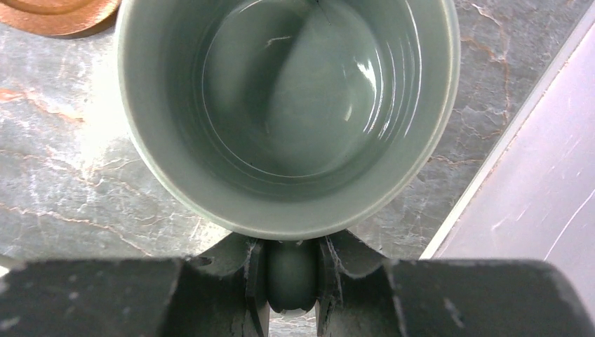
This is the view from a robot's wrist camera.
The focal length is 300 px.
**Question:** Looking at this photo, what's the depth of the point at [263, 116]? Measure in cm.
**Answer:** 15 centimeters from the camera.

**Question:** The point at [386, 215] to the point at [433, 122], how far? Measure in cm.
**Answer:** Just about 14 centimeters.

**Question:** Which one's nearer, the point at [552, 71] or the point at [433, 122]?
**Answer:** Looks like the point at [433, 122].

